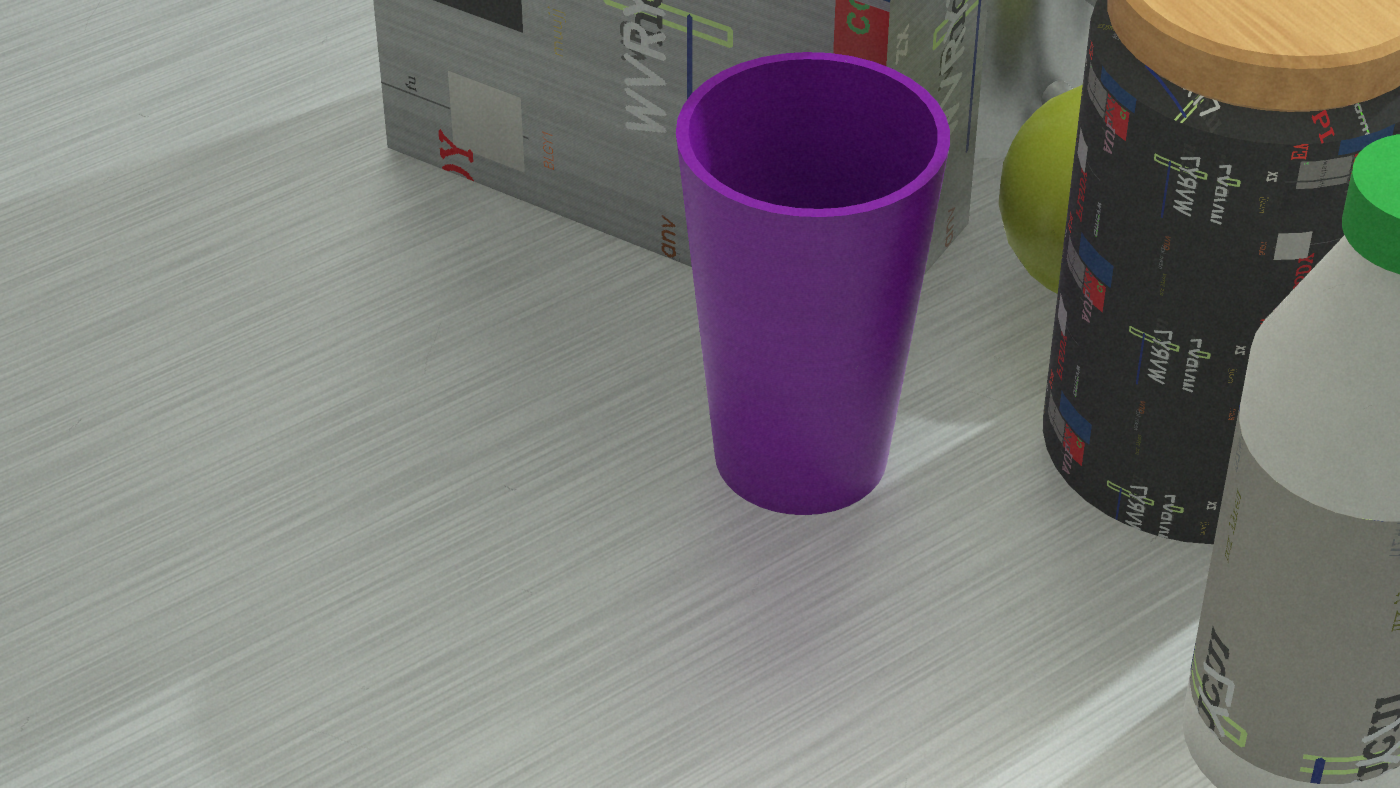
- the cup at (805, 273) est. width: 2.2 inches
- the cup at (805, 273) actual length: 4.6 inches
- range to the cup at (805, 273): 24.6 inches
